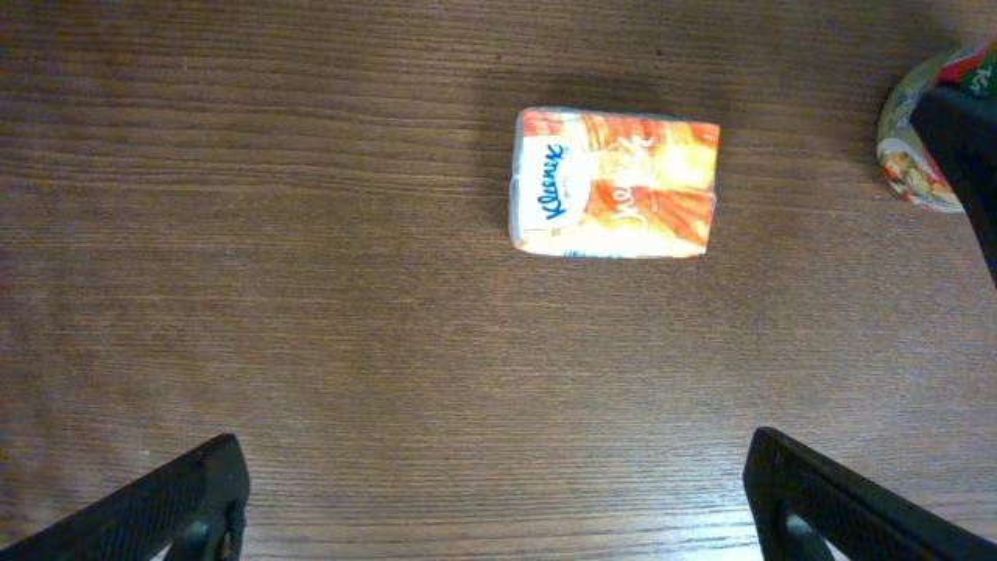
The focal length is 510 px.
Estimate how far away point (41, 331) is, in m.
0.20
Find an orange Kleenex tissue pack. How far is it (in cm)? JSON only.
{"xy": [614, 172], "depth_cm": 18.8}
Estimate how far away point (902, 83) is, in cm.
21.2
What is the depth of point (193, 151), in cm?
20.2
